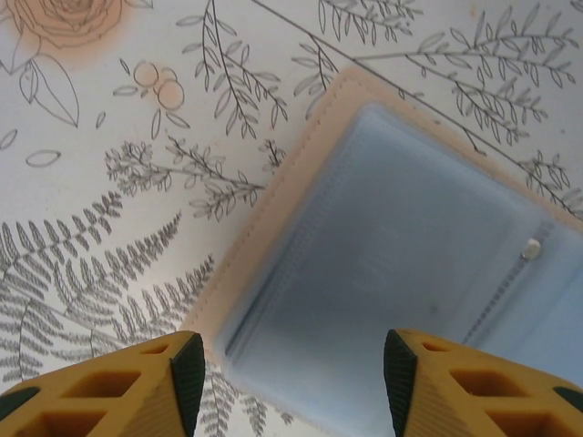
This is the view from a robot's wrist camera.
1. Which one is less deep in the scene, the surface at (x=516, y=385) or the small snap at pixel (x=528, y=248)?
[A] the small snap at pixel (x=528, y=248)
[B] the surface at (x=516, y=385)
[B] the surface at (x=516, y=385)
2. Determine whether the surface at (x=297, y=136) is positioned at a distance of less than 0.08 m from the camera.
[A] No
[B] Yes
[A] No
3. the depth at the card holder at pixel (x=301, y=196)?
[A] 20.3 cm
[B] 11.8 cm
[B] 11.8 cm
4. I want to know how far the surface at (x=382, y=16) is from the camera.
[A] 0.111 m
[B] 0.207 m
[A] 0.111 m
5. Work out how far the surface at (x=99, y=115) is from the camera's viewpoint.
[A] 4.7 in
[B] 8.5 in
[A] 4.7 in
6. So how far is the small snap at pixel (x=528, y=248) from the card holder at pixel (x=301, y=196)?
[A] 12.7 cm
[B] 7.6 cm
[B] 7.6 cm
